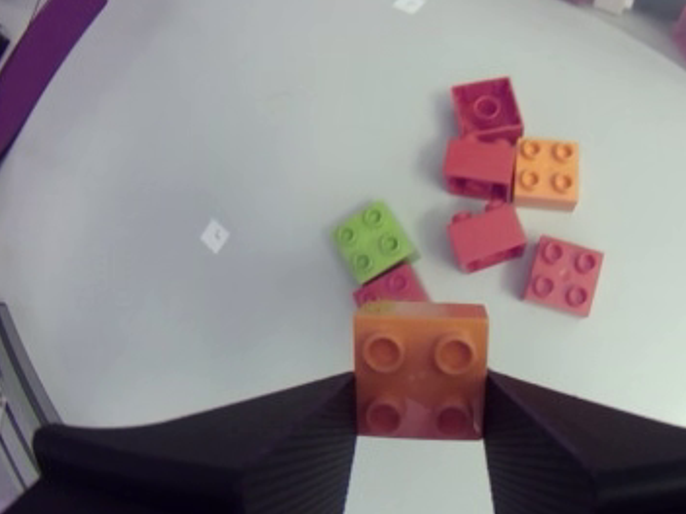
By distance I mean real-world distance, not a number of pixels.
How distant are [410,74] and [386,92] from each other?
1.8cm

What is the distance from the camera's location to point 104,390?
289 millimetres

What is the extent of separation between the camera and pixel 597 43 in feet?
0.697

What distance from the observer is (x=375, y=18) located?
26.7cm

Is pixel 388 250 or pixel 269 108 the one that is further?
pixel 269 108

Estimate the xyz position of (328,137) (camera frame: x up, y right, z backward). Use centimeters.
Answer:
(7.1, -1.0, -25.8)

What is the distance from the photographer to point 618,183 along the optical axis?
0.196 metres

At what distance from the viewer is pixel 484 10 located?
24.1 cm

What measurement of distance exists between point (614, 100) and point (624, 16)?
5.7 centimetres

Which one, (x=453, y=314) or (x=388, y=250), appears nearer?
(x=453, y=314)

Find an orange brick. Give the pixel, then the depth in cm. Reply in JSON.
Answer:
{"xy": [421, 370], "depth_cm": 9.4}

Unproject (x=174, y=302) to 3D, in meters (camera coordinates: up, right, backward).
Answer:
(-0.029, -0.111, -0.275)

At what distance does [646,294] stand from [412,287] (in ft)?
0.388

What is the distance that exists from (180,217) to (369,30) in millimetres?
175

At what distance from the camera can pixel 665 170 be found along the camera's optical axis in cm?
18.7

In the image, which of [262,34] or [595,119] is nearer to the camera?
[595,119]

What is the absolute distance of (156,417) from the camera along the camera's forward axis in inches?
10.50

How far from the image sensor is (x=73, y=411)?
11.83 inches
